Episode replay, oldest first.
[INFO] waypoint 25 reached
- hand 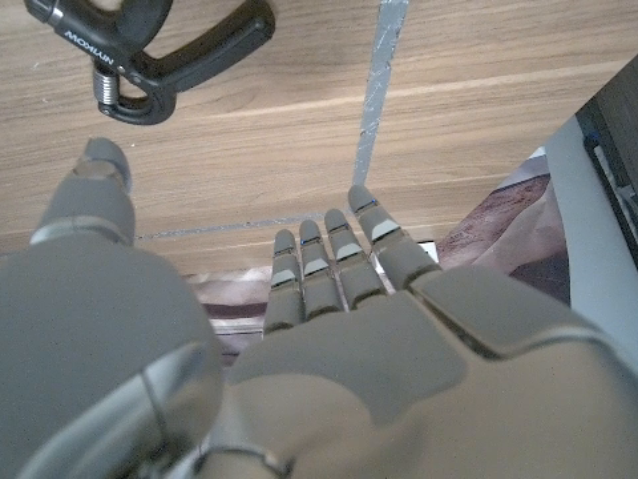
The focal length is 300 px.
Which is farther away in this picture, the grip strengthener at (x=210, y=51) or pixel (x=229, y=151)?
Pixel (x=229, y=151)
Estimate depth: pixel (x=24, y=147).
28 cm
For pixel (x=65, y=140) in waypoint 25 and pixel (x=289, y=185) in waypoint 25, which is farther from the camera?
Pixel (x=289, y=185) in waypoint 25
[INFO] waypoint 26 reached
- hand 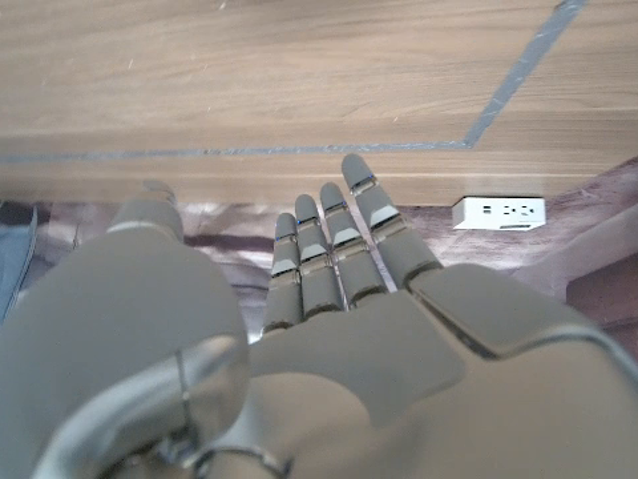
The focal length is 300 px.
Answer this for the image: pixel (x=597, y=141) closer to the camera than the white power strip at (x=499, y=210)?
Yes
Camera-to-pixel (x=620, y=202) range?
56 cm
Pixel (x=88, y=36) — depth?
25 cm
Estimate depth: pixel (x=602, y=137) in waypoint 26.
38 cm
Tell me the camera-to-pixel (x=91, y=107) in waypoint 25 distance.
25 cm
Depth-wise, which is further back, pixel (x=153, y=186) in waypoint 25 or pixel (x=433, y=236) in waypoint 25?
Pixel (x=433, y=236) in waypoint 25
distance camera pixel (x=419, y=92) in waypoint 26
31 cm
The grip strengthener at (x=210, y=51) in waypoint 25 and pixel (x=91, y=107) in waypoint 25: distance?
13 cm
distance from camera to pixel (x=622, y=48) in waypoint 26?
25 cm
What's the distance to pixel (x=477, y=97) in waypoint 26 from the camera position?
31 cm
